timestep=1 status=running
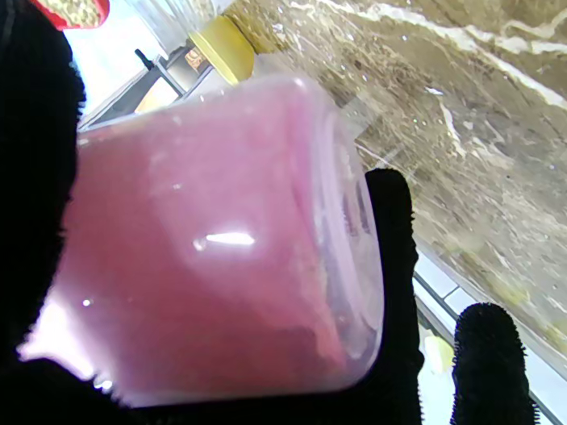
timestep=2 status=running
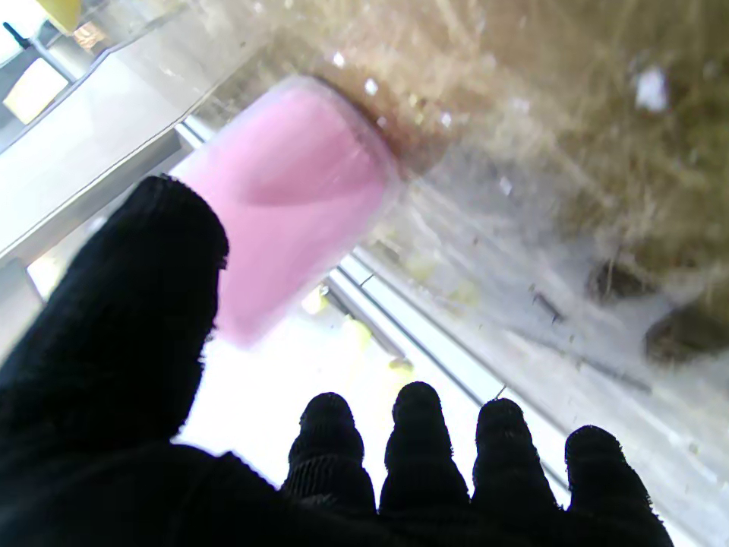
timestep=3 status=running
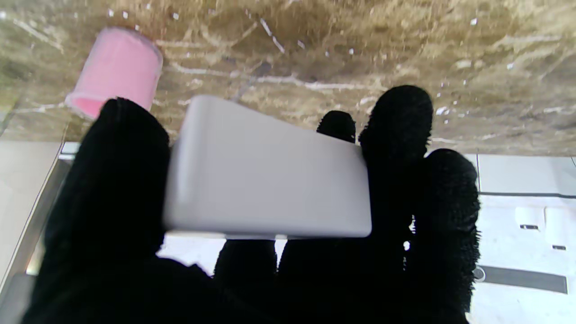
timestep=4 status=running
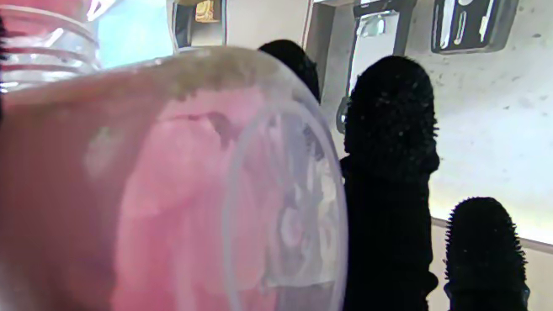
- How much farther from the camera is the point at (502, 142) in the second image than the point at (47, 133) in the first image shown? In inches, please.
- 1.1 inches.
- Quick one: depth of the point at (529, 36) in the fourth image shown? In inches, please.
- About 20.6 inches.
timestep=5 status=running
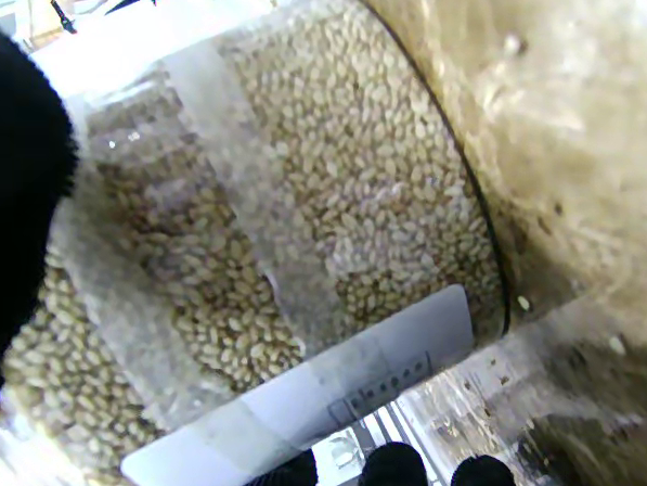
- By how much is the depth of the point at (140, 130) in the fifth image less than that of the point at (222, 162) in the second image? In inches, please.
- 1.6 inches.
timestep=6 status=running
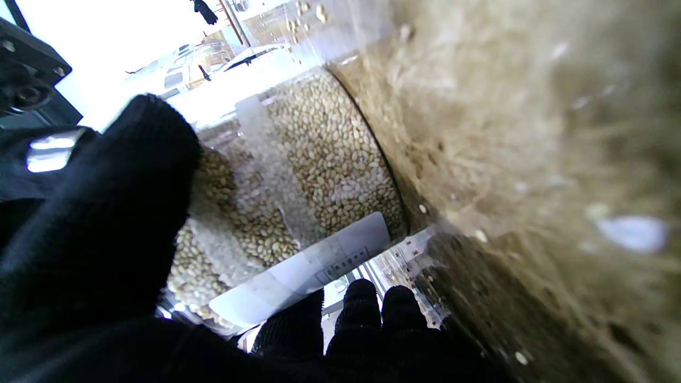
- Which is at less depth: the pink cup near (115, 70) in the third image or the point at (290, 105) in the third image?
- The pink cup near (115, 70) in the third image.
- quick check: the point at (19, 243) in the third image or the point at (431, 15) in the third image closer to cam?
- The point at (431, 15) in the third image.
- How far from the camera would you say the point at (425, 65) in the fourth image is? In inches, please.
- About 23.9 inches.
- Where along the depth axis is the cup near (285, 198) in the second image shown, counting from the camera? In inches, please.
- About 5.2 inches.
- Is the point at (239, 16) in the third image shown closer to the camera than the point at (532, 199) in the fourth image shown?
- Yes.
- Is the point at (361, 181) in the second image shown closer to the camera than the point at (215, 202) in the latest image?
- No.
